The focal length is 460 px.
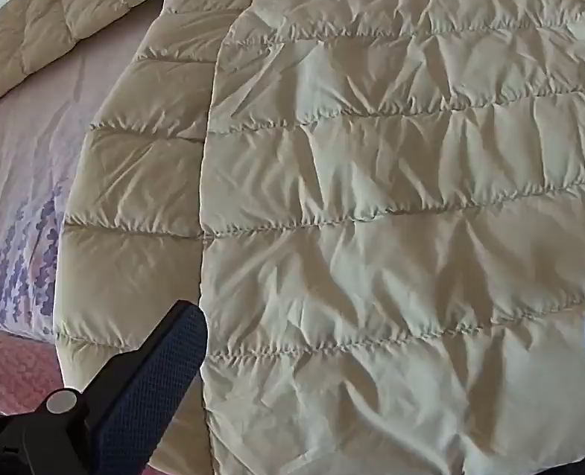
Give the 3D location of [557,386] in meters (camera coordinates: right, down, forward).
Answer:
(0.079, 0.050, 0.121)

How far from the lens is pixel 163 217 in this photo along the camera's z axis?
173mm

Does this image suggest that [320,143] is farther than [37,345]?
No

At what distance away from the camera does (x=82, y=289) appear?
167mm

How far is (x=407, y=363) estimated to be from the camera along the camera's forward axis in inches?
5.30

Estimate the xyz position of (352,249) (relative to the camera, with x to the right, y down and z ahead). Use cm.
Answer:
(2.0, 0.4, 15.1)

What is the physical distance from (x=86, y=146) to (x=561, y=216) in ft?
0.647

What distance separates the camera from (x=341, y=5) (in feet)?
0.662

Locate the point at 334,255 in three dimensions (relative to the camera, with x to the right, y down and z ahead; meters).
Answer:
(0.014, 0.006, 0.152)

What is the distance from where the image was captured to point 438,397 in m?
0.130

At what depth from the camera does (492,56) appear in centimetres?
16.8

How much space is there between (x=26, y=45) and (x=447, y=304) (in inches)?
13.11

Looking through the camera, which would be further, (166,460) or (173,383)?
(166,460)

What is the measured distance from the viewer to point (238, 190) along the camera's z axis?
0.171 meters

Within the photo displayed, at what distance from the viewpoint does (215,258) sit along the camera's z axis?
16.4 cm

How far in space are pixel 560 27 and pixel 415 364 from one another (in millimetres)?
161

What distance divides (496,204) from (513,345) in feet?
0.159

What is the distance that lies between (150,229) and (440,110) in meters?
0.121

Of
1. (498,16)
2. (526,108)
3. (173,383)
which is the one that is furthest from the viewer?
(498,16)

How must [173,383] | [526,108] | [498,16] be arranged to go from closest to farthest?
[173,383] → [526,108] → [498,16]

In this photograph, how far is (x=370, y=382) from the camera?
0.137 m

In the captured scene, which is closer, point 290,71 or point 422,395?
point 422,395

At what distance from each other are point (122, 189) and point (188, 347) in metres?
0.096
